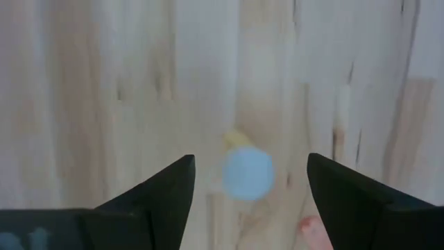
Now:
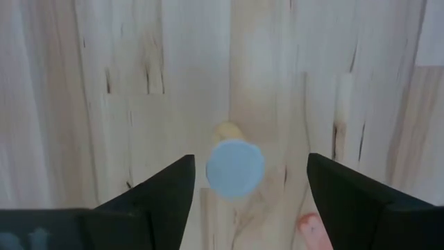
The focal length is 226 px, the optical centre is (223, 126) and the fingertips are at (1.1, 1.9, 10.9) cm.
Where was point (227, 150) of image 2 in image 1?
[236, 156]
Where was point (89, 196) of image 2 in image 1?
[98, 199]
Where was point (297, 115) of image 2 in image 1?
[299, 122]
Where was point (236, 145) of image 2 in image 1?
[244, 151]
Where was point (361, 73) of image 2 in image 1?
[359, 84]
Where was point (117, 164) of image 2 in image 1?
[126, 169]
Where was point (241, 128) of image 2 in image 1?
[247, 135]
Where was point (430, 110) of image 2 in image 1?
[421, 119]
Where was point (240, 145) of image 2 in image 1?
[247, 151]
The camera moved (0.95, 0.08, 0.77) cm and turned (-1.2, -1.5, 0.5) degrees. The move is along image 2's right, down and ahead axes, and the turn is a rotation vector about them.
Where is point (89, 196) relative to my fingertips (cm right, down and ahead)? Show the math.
In image 1: (98, 199)
Lens distortion: small
With the camera's turn undone = (98, 199) rotated by (1.2, 1.5, -0.5) degrees = (107, 194)
Disparity in x = 107 − 89 = 18 px
Pixels from centre = 107 − 223 = -116 px
Depth = (focal length × move right − pixels from centre × move ahead) ÷ disparity = (226 × 0.95 − (-116) × 0.77) ÷ 18 = (214.7 − (-89.32)) ÷ 18 = 304.02 ÷ 18 = 16.9 cm
Right of the camera ≈ -10.1 cm
Down from the camera ≈ 5.4 cm
From the fingertips = (right, down, depth) − fingertips = (-10.1, 5.4, 16.9) − (1.1, 1.9, 10.9) = (-11.2, 3.5, 6.0) cm
Would closing now pinch that exact spot? no
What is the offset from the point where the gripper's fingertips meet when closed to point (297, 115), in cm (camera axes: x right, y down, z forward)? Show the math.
In image 1: (299, 122)
Lens distortion: small, but the shift is too small to rely on once the turn is undone
Estimated depth ≈ 16.7 cm
Right of the camera = (x − centre x) × depth ÷ focal length = (297 − 223) × 16.7 ÷ 226 = 5.5 cm
Down from the camera = (y − centre y) × depth ÷ focal length = (115 − 126) × 16.7 ÷ 226 = -0.8 cm
From the fingertips = (right, down, depth) − fingertips = (5.5, -0.8, 16.7) − (1.1, 1.9, 10.9) = (4.4, -2.7, 5.8) cm
Would closing now pinch that exact spot? no
